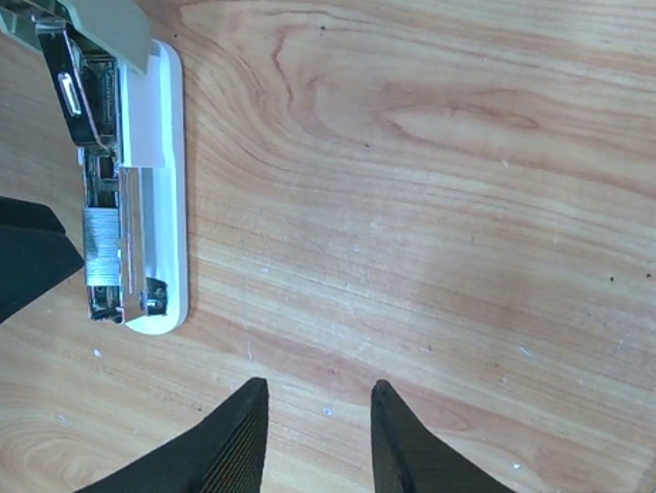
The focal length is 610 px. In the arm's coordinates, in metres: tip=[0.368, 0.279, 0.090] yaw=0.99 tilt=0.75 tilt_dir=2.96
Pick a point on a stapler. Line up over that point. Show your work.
Stapler: at (66, 13)
Where the gripper would land: (393, 334)
Offset right in the picture: about -0.080 m
Offset up in the picture: about 0.097 m
Picture right, in the arm's axes = (cos(yaw), sin(yaw)) = (cos(0.99), sin(0.99)) = (0.549, 0.836)
Picture up, in the arm's axes = (-sin(yaw), cos(yaw)) = (-0.836, 0.549)
Move = offset right * picture right + offset up * picture up = -0.080 * (0.549, 0.836) + 0.097 * (-0.836, 0.549) = (-0.125, -0.014) m
Target = tip + move = (0.368, 0.279) + (-0.125, -0.014) = (0.243, 0.265) m
Distance to move = sqrt((-0.125)^2 + (-0.014)^2) = 0.126 m
Already lined up (within 0.02 m)? 0.126 >= 0.02, so no
